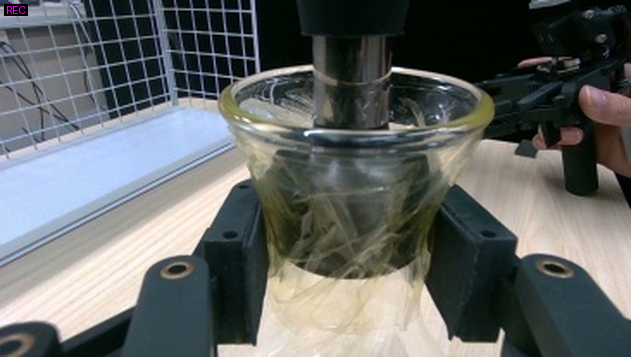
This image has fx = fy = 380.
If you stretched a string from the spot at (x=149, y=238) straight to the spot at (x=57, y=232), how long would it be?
approximately 2.7 inches
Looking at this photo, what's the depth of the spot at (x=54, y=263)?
approximately 9.8 inches
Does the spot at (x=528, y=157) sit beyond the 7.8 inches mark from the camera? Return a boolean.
true
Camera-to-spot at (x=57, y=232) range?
approximately 10.8 inches
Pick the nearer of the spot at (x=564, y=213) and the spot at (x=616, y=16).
the spot at (x=616, y=16)
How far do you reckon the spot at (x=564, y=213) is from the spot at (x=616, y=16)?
approximately 5.9 inches
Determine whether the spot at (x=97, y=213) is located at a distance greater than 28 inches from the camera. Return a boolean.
false
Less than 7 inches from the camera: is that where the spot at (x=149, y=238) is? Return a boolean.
false
